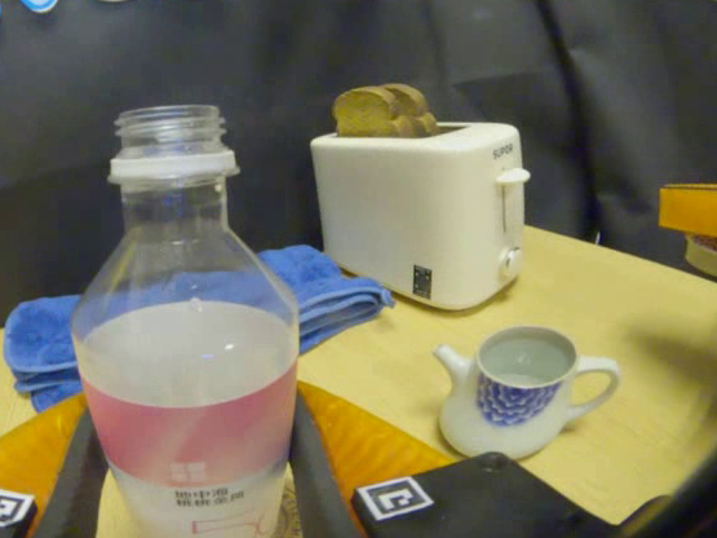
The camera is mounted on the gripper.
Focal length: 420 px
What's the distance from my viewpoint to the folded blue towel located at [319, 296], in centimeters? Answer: Somewhere near 38.4 cm.
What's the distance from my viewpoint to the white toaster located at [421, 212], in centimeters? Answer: Somewhere near 37.8 cm.
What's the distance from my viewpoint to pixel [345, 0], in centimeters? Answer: Somewhere near 44.2 cm.
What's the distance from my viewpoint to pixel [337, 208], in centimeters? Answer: Somewhere near 45.7 cm.
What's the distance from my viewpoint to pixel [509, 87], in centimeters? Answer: Somewhere near 61.3 cm.
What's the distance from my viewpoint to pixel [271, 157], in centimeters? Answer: Somewhere near 45.0 cm.
